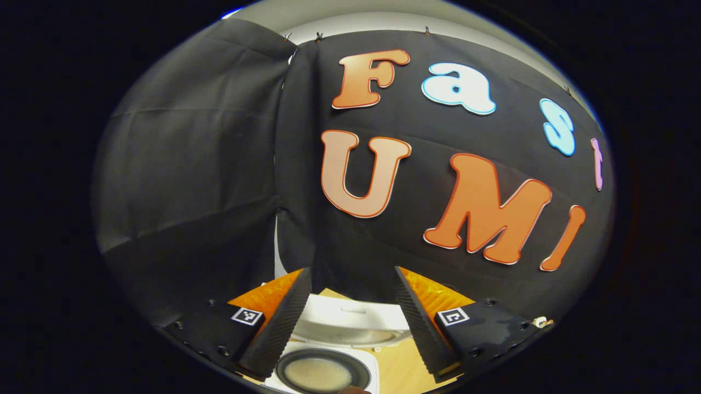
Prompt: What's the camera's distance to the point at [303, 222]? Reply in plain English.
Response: Somewhere near 82.1 cm.

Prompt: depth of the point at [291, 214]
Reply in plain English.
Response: Roughly 81.5 cm.

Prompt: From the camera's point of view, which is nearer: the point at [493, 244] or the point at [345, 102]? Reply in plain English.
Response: The closer one is the point at [493, 244].

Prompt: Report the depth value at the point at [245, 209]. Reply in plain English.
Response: Roughly 60.8 cm from the viewpoint.

